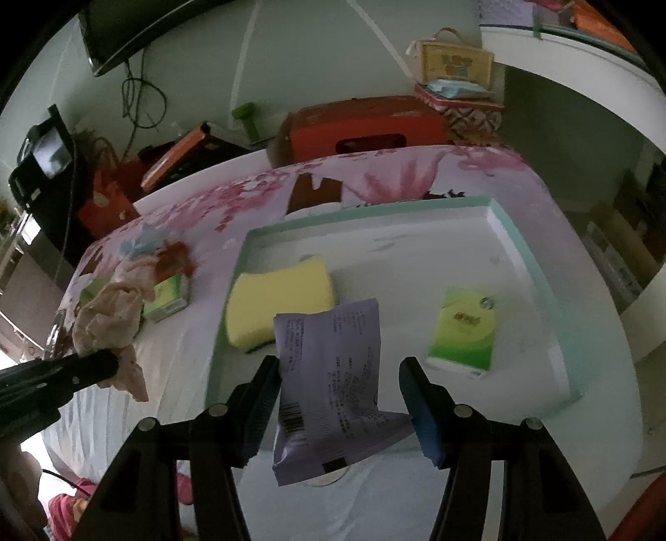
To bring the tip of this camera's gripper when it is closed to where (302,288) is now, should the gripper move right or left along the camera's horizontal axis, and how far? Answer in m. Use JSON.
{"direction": "left", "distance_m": 0.030}

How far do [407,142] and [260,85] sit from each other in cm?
46.6

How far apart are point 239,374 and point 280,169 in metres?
0.376

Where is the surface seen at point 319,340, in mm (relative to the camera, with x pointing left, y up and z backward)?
(8, -22, -119)

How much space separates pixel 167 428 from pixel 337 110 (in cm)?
66.3

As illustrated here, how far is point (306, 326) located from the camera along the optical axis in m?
0.128

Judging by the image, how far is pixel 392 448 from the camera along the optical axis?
0.509 feet

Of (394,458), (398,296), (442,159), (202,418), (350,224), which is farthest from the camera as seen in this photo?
(442,159)

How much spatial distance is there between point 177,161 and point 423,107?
0.569 meters

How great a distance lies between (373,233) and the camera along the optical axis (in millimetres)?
276

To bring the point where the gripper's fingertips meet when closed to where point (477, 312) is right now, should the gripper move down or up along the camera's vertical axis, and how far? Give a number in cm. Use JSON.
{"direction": "up", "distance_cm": 2.2}

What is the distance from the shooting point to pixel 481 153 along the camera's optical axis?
354 mm

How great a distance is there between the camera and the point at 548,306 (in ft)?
0.541

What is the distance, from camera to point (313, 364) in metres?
0.108

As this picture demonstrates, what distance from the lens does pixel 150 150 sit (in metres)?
0.522

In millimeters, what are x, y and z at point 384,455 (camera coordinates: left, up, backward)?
(-34, -115, -153)

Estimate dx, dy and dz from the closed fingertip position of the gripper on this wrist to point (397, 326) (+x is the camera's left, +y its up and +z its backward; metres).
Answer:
(-0.049, 0.009, -0.079)

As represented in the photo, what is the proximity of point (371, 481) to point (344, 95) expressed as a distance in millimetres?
819

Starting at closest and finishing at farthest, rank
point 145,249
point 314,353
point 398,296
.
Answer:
point 314,353 → point 398,296 → point 145,249

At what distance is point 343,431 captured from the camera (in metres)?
0.086

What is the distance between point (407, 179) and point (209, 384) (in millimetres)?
348

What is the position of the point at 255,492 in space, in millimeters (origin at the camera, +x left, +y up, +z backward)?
(64, -156, -148)

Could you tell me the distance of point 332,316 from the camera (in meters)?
0.130

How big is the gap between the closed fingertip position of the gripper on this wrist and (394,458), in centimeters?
9.1

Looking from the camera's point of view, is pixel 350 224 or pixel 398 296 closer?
pixel 398 296

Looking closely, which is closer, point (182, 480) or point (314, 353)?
point (314, 353)

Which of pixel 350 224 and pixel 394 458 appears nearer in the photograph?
pixel 394 458
